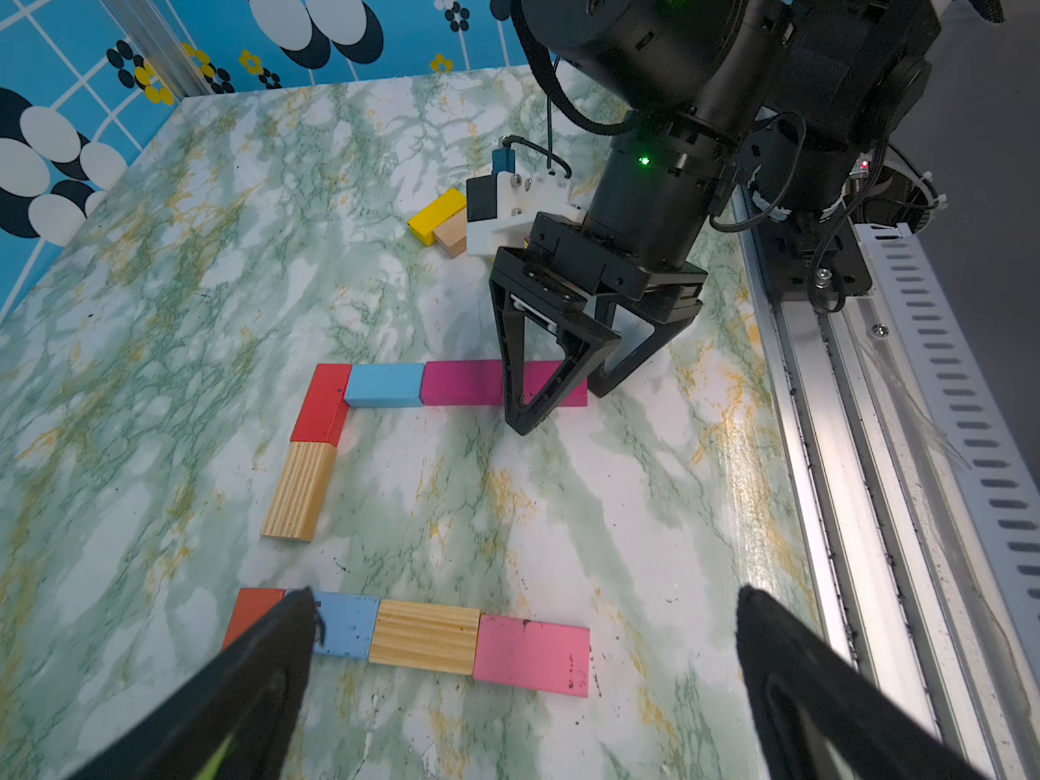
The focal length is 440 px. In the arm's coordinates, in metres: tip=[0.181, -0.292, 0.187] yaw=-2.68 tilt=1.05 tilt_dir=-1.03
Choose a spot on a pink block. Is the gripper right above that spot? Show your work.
Pink block: pixel (528, 654)
Spot straight below the gripper: (561, 646)
Gap right in the image ≈ -0.017 m
Gap up in the image ≈ -0.003 m
Image right, in the arm's axes = (cos(yaw), sin(yaw)) = (cos(-2.68), sin(-2.68)) = (-0.895, -0.445)
Image up, in the arm's axes = (-sin(yaw), cos(yaw)) = (0.445, -0.895)
Move = gap right · image right + gap up · image up = -0.017 · (-0.895, -0.445) + (-0.003) · (0.445, -0.895) = (0.014, 0.010) m
New position = tip + move = (0.181, -0.292) + (0.014, 0.010) = (0.195, -0.282) m
Length of the move = √(0.014² + 0.010²) = 0.017 m
Lined up (within 0.02 m)? 0.017 < 0.02, so yes
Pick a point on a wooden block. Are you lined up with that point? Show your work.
Wooden block: pixel (424, 635)
Spot straight below the gripper: (561, 646)
Gap right in the image ≈ -0.074 m
Gap up in the image ≈ 0.006 m
Image right, in the arm's axes = (cos(yaw), sin(yaw)) = (cos(-2.68), sin(-2.68)) = (-0.895, -0.445)
Image up, in the arm's axes = (-sin(yaw), cos(yaw)) = (0.445, -0.895)
Move = gap right · image right + gap up · image up = -0.074 · (-0.895, -0.445) + 0.006 · (0.445, -0.895) = (0.069, 0.028) m
New position = tip + move = (0.181, -0.292) + (0.069, 0.028) = (0.250, -0.264) m
Length of the move = √(0.069² + 0.028²) = 0.074 m
Lined up (within 0.02 m)? 0.074 ≥ 0.02, so no
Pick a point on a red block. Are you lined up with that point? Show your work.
Red block: pixel (324, 410)
Spot straight below the gripper: (561, 646)
Gap right in the image ≈ -0.164 m
Gap up in the image ≈ 0.141 m
Image right, in the arm's axes = (cos(yaw), sin(yaw)) = (cos(-2.68), sin(-2.68)) = (-0.895, -0.445)
Image up, in the arm's axes = (-sin(yaw), cos(yaw)) = (0.445, -0.895)
Move = gap right · image right + gap up · image up = -0.164 · (-0.895, -0.445) + 0.141 · (0.445, -0.895) = (0.210, -0.053) m
New position = tip + move = (0.181, -0.292) + (0.210, -0.053) = (0.391, -0.345) m
Length of the move = √(0.210² + (-0.053)²) = 0.217 m
Lined up (within 0.02 m)? 0.217 ≥ 0.02, so no
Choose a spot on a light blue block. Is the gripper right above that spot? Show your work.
Light blue block: pixel (385, 385)
Spot straight below the gripper: (561, 646)
Gap right in the image ≈ -0.120 m
Gap up in the image ≈ 0.157 m
Image right, in the arm's axes = (cos(yaw), sin(yaw)) = (cos(-2.68), sin(-2.68)) = (-0.895, -0.445)
Image up, in the arm's axes = (-sin(yaw), cos(yaw)) = (0.445, -0.895)
Move = gap right · image right + gap up · image up = -0.120 · (-0.895, -0.445) + 0.157 · (0.445, -0.895) = (0.177, -0.087) m
New position = tip + move = (0.181, -0.292) + (0.177, -0.087) = (0.358, -0.379) m
Length of the move = √(0.177² + (-0.087)²) = 0.197 m
Lined up (within 0.02 m)? 0.197 ≥ 0.02, so no
